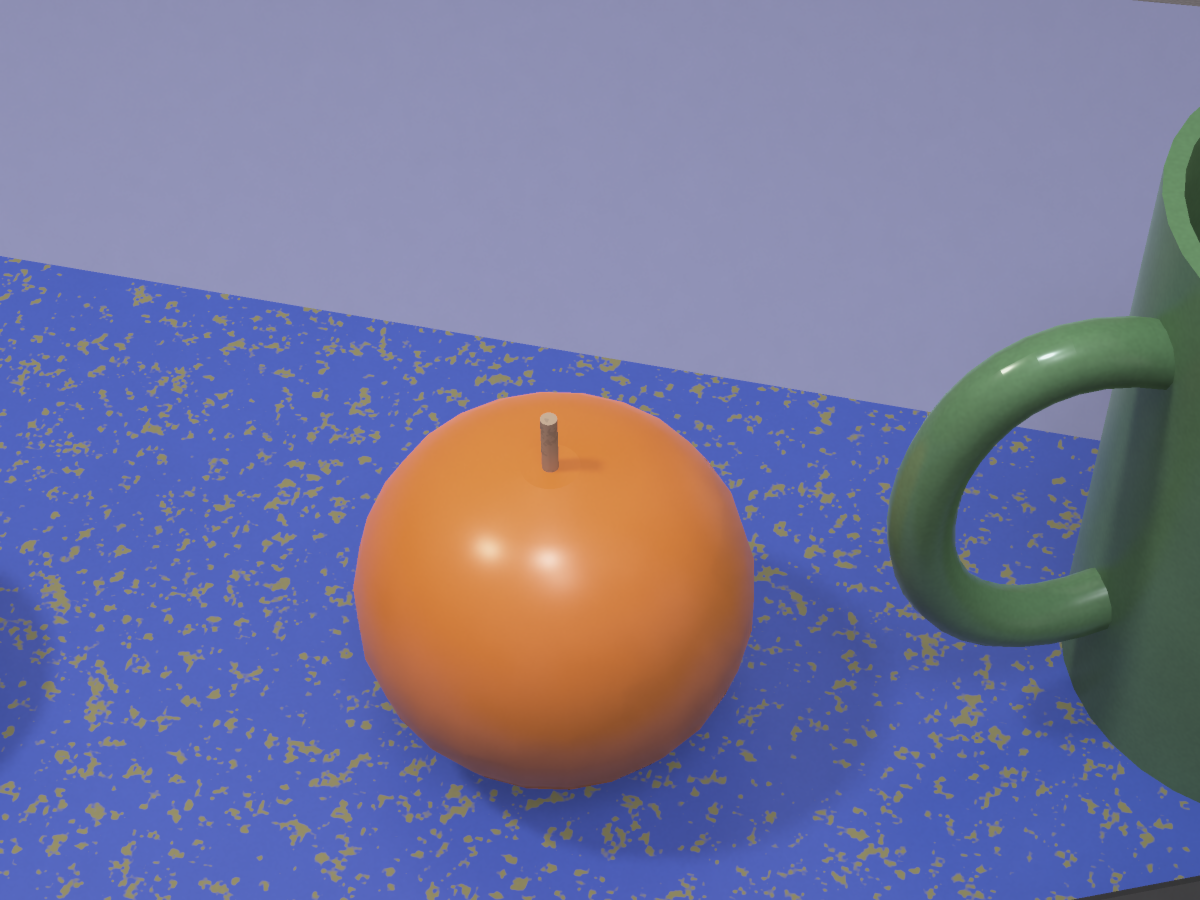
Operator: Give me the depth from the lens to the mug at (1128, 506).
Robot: 333 millimetres
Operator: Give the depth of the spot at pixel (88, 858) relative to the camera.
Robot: 351 millimetres
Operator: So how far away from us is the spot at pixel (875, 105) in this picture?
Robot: 473 millimetres
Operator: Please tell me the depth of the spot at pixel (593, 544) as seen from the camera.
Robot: 321 millimetres
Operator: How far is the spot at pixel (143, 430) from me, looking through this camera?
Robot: 412 millimetres
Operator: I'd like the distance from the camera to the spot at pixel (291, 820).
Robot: 355 millimetres
